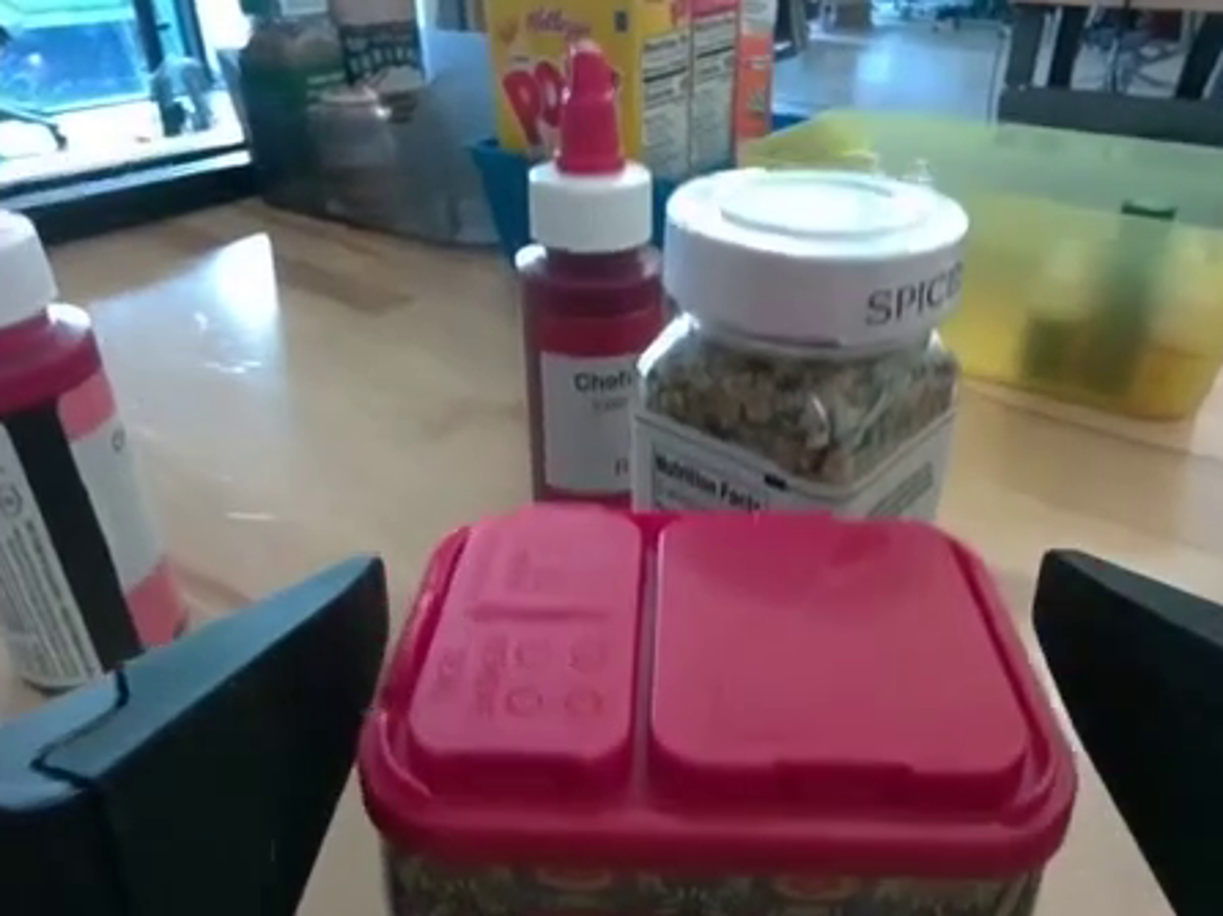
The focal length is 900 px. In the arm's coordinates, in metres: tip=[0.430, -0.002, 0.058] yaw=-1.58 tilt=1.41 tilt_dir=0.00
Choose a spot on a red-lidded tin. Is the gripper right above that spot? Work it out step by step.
Red-lidded tin: pixel (717, 717)
Spot straight below the gripper: (737, 607)
Offset right in the picture ≈ -0.004 m
Offset up in the picture ≈ -0.026 m
Picture right, in the arm's axes = (cos(yaw), sin(yaw)) = (cos(-1.58), sin(-1.58)) = (-0.009, -1.000)
Picture up, in the arm's axes = (-sin(yaw), cos(yaw)) = (1.000, -0.009)
Move = offset right × picture right + offset up × picture up = -0.004 × (-0.009, -1.000) + (-0.026) × (1.000, -0.009) = (-0.026, 0.004) m
Target = tip + move = (0.430, -0.002) + (-0.026, 0.004) = (0.404, 0.002) m
Length of the move = √((-0.026)² + 0.004²) = 0.026 m
Lined up (within 0.02 m)? 0.026 ≥ 0.02, so no
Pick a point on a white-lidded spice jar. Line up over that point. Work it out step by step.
White-lidded spice jar: pixel (799, 333)
Spot straight below the gripper: (737, 607)
Offset right in the picture ≈ 0.011 m
Offset up in the picture ≈ 0.027 m
Picture right, in the arm's axes = (cos(yaw), sin(yaw)) = (cos(-1.58), sin(-1.58)) = (-0.009, -1.000)
Picture up, in the arm's axes = (-sin(yaw), cos(yaw)) = (1.000, -0.009)
Move = offset right × picture right + offset up × picture up = 0.011 × (-0.009, -1.000) + 0.027 × (1.000, -0.009) = (0.027, -0.011) m
Target = tip + move = (0.430, -0.002) + (0.027, -0.011) = (0.457, -0.013) m
Length of the move = √(0.027² + (-0.011)²) = 0.029 m
Lined up before the move (within 0.02 m)? 0.029 ≥ 0.02, so no
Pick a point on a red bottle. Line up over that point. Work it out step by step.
Red bottle: pixel (588, 303)
Spot straight below the gripper: (737, 607)
Offset right in the picture ≈ -0.025 m
Offset up in the picture ≈ 0.108 m
Picture right, in the arm's axes = (cos(yaw), sin(yaw)) = (cos(-1.58), sin(-1.58)) = (-0.009, -1.000)
Picture up, in the arm's axes = (-sin(yaw), cos(yaw)) = (1.000, -0.009)
Move = offset right × picture right + offset up × picture up = -0.025 × (-0.009, -1.000) + 0.108 × (1.000, -0.009) = (0.108, 0.024) m
Target = tip + move = (0.430, -0.002) + (0.108, 0.024) = (0.538, 0.022) m
Length of the move = √(0.108² + 0.024²) = 0.111 m
Lined up before the move (within 0.02 m)? 0.111 ≥ 0.02, so no
